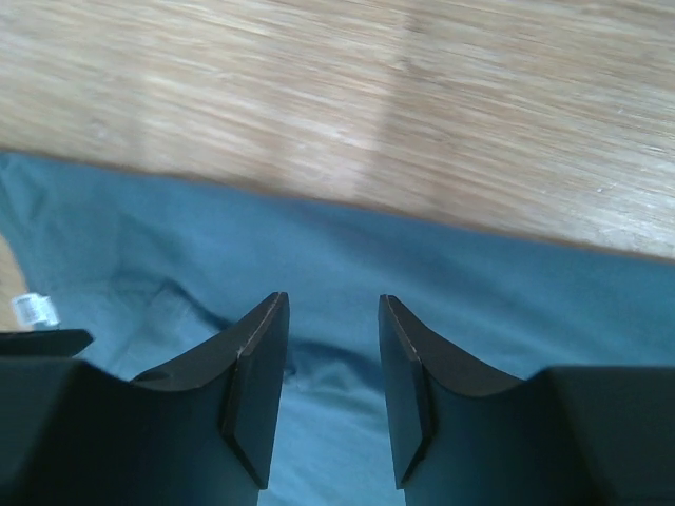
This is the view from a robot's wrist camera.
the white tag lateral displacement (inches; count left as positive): 9.6
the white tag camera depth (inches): 13.0
